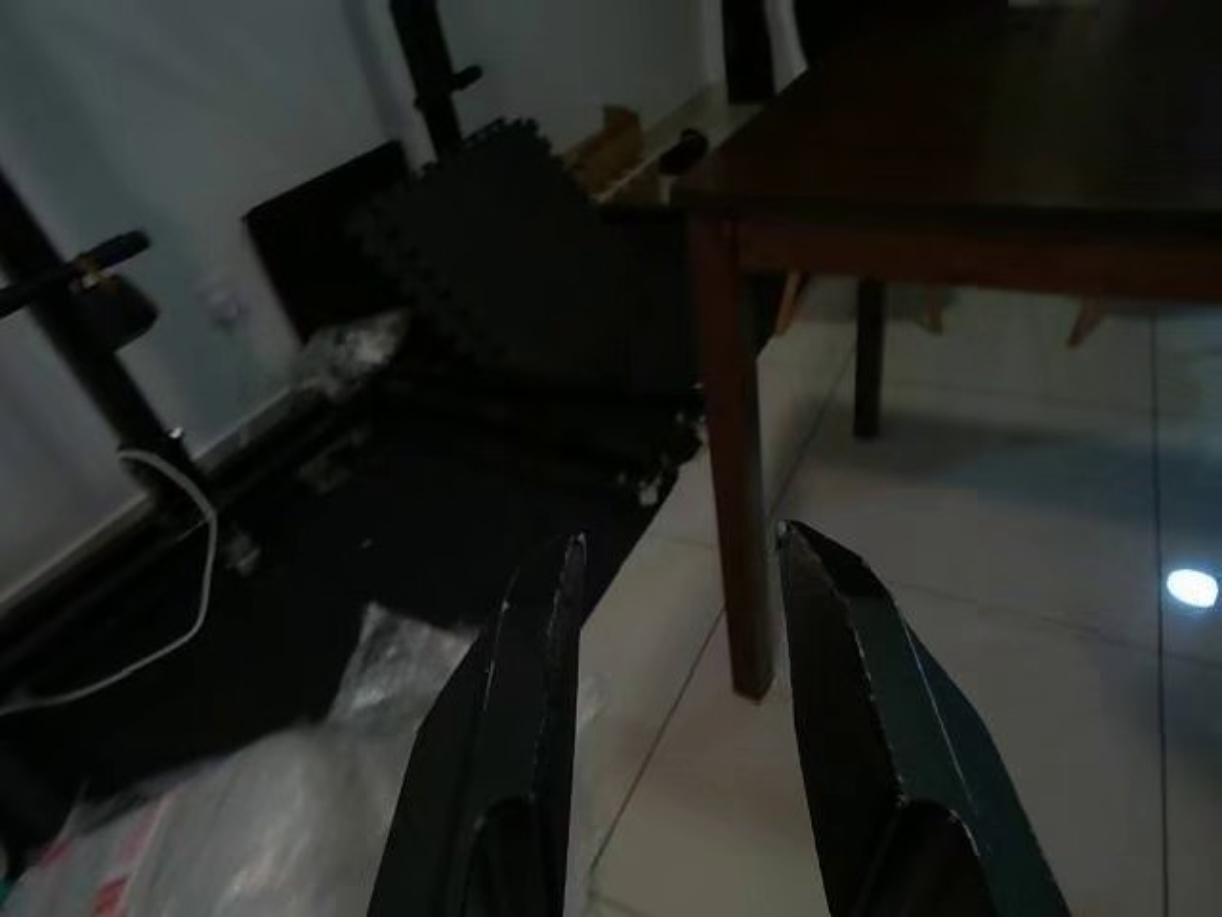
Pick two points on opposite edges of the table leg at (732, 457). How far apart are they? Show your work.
Actual size ≈ 4.9 cm
Edge pixels: (710, 460), (758, 455)
Size in the image = sqrt((758 - 710)^2 + (460 - 455)^2) = 48 px
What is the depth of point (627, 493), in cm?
134.6
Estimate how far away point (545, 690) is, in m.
0.08
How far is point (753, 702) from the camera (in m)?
1.06
